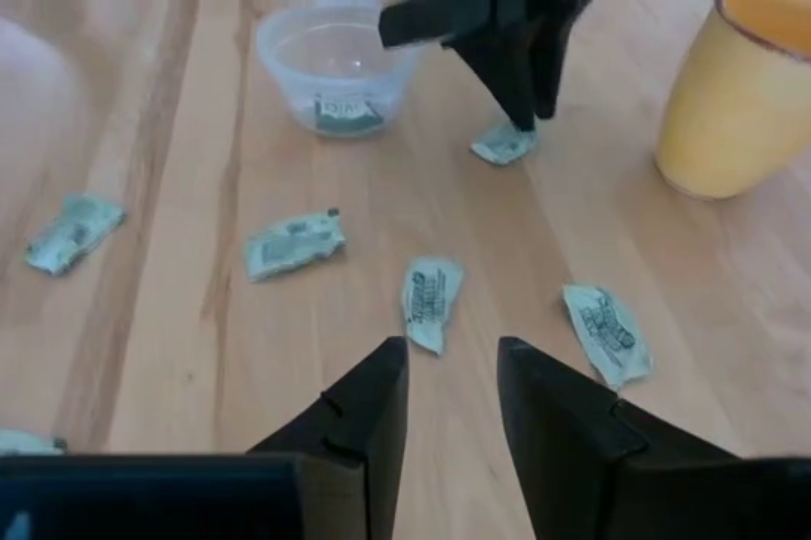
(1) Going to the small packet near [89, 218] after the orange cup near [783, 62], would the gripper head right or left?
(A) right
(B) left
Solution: B
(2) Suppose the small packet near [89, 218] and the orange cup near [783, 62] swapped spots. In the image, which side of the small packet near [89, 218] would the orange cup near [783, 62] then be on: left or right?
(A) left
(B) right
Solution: A
